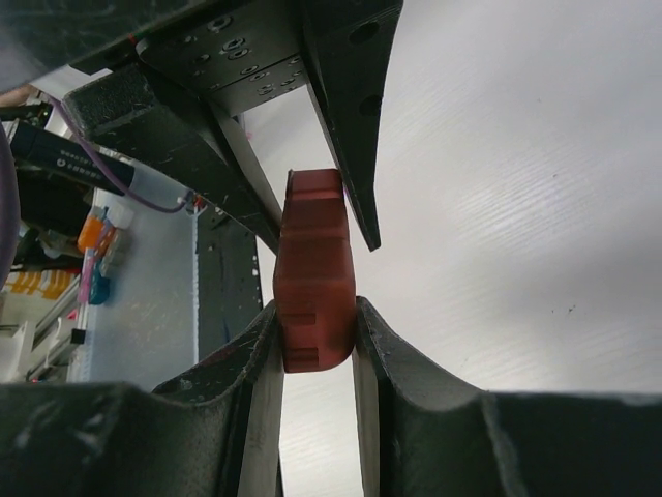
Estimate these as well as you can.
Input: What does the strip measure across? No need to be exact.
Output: 2 centimetres
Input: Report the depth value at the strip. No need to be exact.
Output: 12 centimetres
